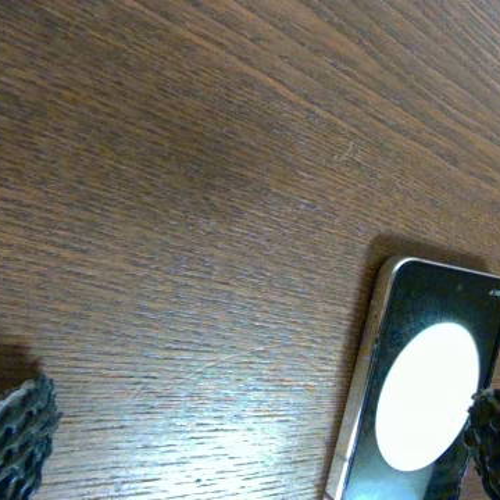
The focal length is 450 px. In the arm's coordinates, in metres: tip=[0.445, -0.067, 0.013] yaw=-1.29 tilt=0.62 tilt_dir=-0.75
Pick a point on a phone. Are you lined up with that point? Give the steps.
Phone: pixel (440, 304)
Going straight down, the gripper lands at: (208, 362)
Offset right in the image ≈ 0.085 m
Offset up in the image ≈ 0.006 m
Image right, in the arm's axes = (cos(yaw), sin(yaw)) = (cos(-1.29), sin(-1.29)) = (0.277, -0.961)
Image up, in the arm's axes = (-sin(yaw), cos(yaw)) = (0.961, 0.277)
Move = offset right × image right + offset up × image up = 0.085 × (0.277, -0.961) + 0.006 × (0.961, 0.277) = (0.029, -0.080) m
Target = tip + move = (0.445, -0.067) + (0.029, -0.080) = (0.474, -0.147) m
Length of the move = √(0.029² + (-0.080)²) = 0.085 m
Lined up (within 0.02 m)? 0.085 ≥ 0.02, so no
